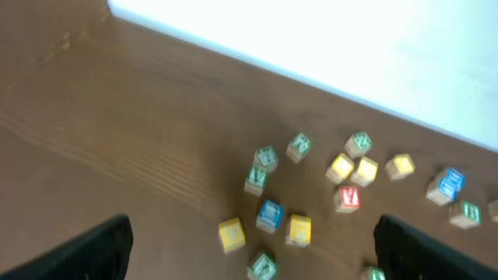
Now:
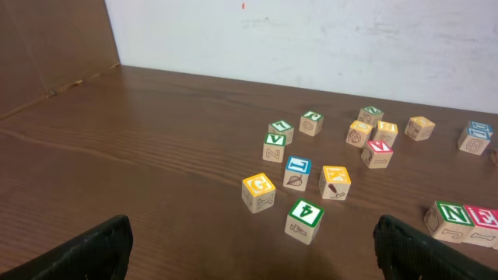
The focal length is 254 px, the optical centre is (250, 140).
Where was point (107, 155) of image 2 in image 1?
[103, 167]
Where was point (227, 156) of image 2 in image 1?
[212, 182]
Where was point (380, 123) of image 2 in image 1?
[362, 162]
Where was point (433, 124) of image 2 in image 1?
[411, 170]
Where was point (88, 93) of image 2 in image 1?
[78, 67]
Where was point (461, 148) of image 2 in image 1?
[428, 196]
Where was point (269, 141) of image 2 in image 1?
[251, 179]
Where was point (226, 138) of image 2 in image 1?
[214, 157]
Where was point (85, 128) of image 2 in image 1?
[80, 126]
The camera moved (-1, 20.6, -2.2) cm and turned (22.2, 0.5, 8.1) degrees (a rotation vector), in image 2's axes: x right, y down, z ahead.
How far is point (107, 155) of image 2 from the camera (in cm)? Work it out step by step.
Match in image 1: (103, 167)
Lens distortion: small
Corrected for the turn = (103, 167) rotated by (-22.2, -0.5, -8.1) degrees = (92, 302)
Disparity in y = 302 - 155 = 147 px
Pixels from centre = 302 - 140 = 162 px
Depth = (focal length * move down - pixels from centre * move ahead) / disparity = (254 * 20.6 - 162 * (-2.2)) / 147 = (5232.4 - (-356.4)) / 147 = 5588.8 / 147 = 38.0 cm
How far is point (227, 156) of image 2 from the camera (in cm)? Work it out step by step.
Match in image 1: (212, 182)
Lens distortion: small
Corrected for the turn = (212, 182) rotated by (-22.2, -0.5, -8.1) degrees = (218, 302)
Disparity in y = 302 - 156 = 146 px
Pixels from centre = 302 - 140 = 162 px
Depth = (focal length * move down - pixels from centre * move ahead) / disparity = (254 * 20.6 - 162 * (-2.2)) / 146 = (5232.4 - (-356.4)) / 146 = 5588.8 / 146 = 38.3 cm
